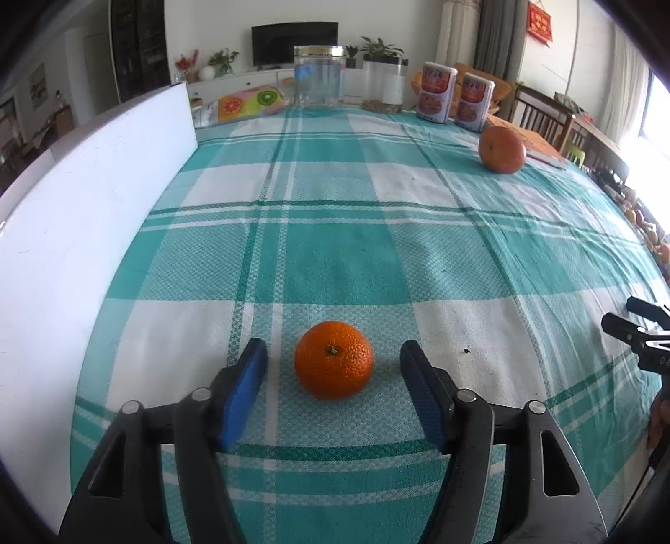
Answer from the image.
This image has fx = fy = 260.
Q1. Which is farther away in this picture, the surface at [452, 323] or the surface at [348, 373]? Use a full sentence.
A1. Of the surface at [452, 323] and the surface at [348, 373], the more distant from the viewpoint is the surface at [452, 323].

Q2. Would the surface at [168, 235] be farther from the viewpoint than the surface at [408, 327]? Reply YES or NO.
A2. YES

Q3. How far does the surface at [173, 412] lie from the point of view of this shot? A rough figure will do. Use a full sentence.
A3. The depth of the surface at [173, 412] is 66 mm.

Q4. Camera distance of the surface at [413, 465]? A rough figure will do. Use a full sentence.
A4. The camera is separated from the surface at [413, 465] by 88 mm.

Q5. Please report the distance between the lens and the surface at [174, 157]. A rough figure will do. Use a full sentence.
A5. Looking through the camera, the surface at [174, 157] is about 230 mm away.

